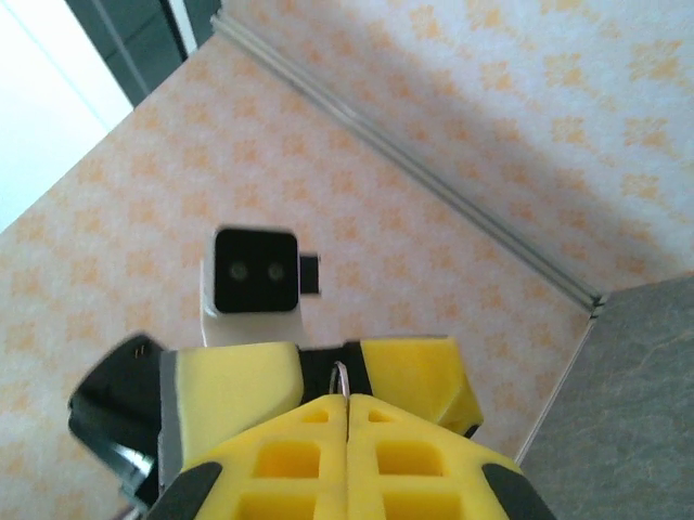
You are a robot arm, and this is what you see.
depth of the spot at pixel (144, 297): 74.2 cm.
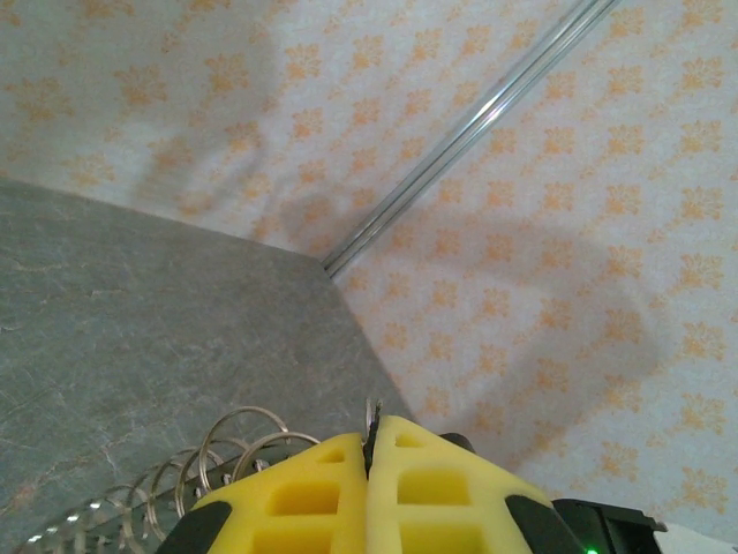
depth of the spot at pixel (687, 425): 59.2 cm.
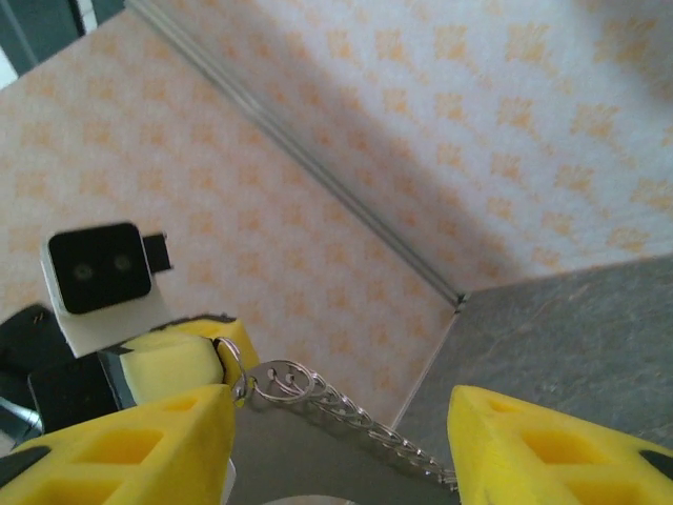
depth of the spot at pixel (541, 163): 57.9 cm.
